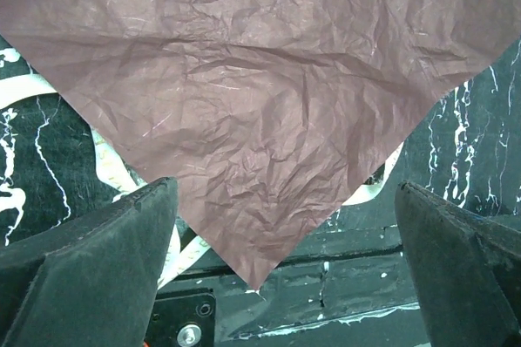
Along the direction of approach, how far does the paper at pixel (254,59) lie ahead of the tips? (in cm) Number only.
17.1
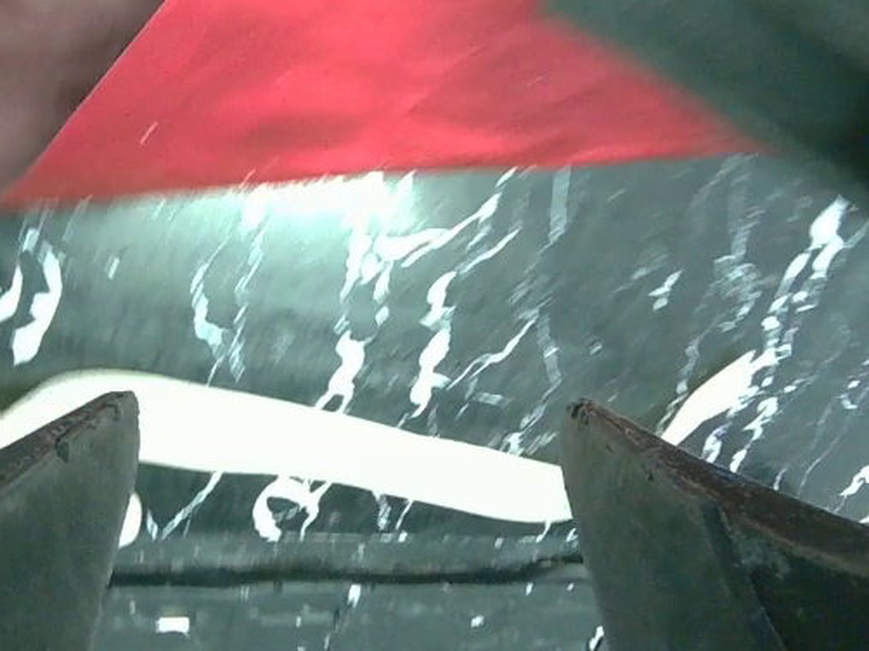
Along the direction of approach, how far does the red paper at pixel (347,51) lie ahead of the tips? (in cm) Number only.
10.5
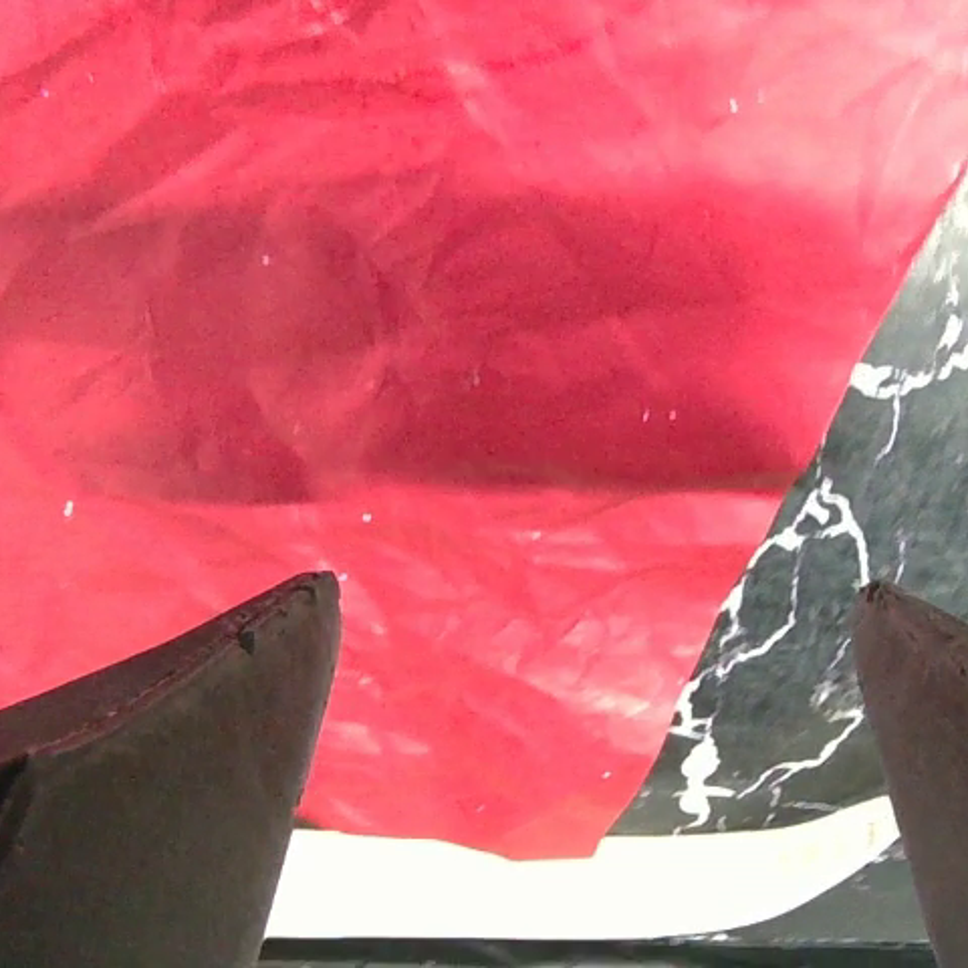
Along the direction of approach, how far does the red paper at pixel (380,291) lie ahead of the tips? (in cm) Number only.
3.4
